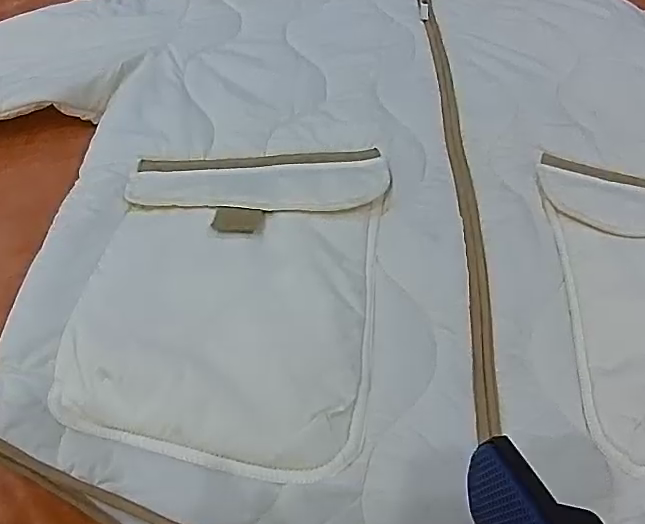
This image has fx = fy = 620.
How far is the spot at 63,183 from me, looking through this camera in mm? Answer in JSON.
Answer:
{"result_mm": 415}
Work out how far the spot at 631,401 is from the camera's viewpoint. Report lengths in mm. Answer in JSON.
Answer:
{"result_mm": 296}
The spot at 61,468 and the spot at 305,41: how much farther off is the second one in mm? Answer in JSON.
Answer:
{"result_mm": 231}
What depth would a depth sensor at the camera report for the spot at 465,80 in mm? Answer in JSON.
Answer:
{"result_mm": 469}
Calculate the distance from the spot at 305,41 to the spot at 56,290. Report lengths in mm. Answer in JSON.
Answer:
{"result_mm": 296}
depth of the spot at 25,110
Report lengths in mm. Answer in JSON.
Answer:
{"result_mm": 424}
